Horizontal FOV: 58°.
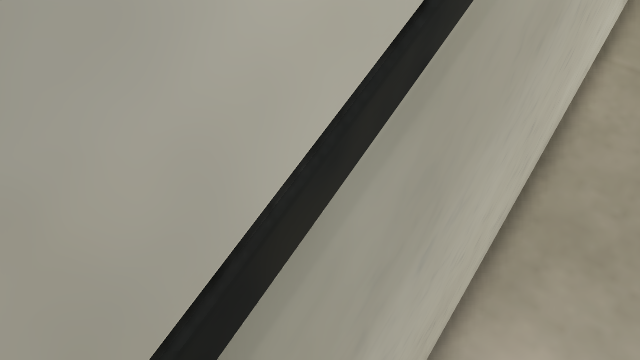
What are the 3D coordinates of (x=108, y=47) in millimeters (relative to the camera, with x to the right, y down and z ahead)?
(-24, -15, 65)

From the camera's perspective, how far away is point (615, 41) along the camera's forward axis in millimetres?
1220

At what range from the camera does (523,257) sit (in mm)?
1005

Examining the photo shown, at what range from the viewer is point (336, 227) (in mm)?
208

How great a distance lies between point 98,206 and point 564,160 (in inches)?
44.48

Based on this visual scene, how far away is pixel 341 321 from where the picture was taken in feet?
0.929

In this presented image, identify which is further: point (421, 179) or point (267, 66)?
point (421, 179)

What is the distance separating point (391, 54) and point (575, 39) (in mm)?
589

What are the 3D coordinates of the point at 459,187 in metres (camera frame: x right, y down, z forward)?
(0.100, 0.005, 0.413)

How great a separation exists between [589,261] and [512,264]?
0.129 metres

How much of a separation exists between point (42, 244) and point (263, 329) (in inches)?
5.04

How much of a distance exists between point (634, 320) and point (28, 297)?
3.415 feet

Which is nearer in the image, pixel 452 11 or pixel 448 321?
pixel 452 11

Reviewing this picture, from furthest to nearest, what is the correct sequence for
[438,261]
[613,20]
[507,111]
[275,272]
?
[613,20] → [438,261] → [507,111] → [275,272]

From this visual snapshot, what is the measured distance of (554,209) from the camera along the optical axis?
1.044 metres

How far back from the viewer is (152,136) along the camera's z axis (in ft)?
0.258

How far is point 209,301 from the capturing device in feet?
0.394

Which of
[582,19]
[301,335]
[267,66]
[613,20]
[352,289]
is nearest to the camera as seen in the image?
[267,66]

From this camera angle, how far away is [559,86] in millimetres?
755

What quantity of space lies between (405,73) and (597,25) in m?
0.808

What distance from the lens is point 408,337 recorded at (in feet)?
1.857

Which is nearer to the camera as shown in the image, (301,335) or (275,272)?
(275,272)

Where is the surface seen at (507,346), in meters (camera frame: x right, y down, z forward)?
(0.304, 0.270, 0.933)
